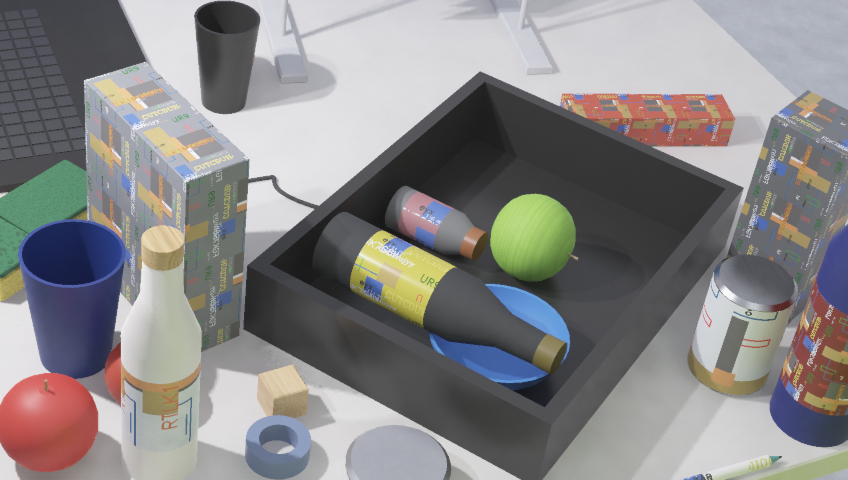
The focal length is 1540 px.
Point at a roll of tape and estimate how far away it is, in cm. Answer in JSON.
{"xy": [274, 461], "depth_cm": 123.0}
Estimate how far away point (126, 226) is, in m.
1.326
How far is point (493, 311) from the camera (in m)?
1.296
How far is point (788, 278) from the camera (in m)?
1.341
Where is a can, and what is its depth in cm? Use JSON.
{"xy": [741, 324], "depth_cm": 132.2}
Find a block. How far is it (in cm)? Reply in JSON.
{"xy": [282, 392], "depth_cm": 127.2}
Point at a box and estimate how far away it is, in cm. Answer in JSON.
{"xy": [168, 185], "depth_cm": 123.3}
